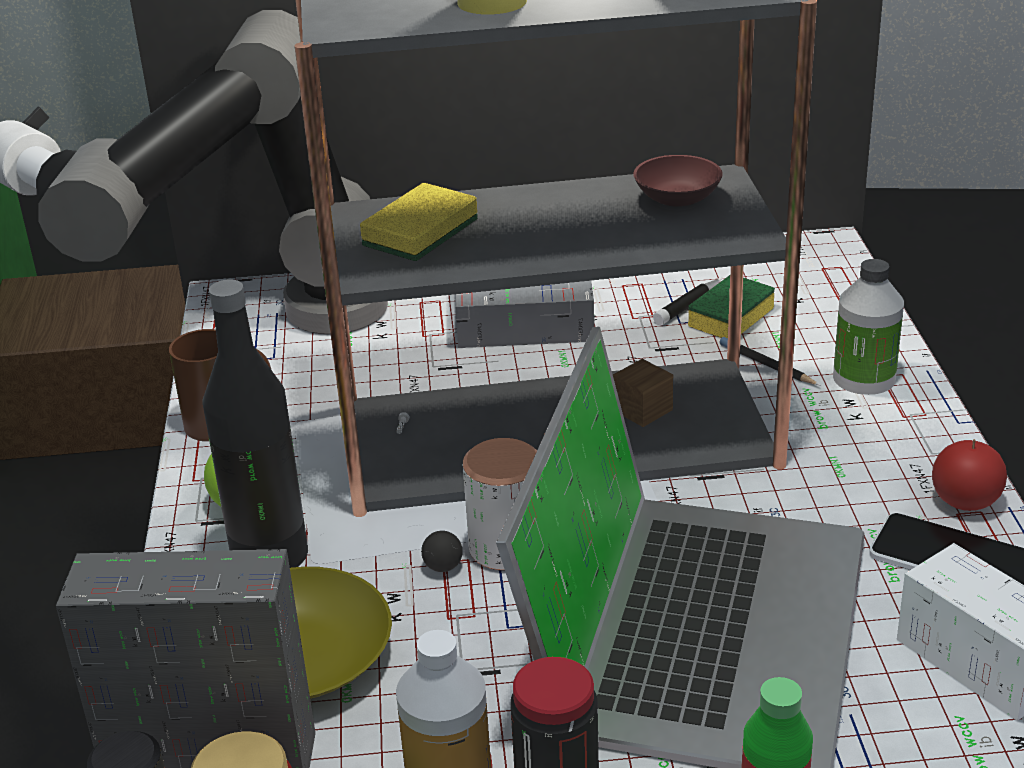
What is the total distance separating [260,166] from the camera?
75.75 inches

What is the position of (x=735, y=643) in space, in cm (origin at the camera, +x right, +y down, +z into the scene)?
(19.8, 23.0, 136.9)

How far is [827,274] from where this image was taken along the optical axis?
1.945 meters

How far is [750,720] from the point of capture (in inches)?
45.52

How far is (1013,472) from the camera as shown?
115.77 inches

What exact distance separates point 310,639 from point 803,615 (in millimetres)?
449

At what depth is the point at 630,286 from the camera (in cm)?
194.1

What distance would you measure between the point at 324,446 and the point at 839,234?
30.53 inches

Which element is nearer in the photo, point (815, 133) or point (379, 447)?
point (379, 447)

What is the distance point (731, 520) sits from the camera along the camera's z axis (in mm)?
1518

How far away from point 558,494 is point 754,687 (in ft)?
0.778

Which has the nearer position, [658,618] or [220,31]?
[658,618]

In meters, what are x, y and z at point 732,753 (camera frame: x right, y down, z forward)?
(0.180, 0.302, 1.262)

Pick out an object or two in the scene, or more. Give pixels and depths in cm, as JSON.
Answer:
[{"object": "jar", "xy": [554, 715], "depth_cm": 116.5}, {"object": "box", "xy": [188, 648], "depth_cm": 118.4}]

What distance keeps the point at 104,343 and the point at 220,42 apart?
1.293 metres

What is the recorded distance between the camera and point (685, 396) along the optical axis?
1705 millimetres

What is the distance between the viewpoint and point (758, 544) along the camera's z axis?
1.484 metres

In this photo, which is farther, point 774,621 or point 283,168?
point 283,168
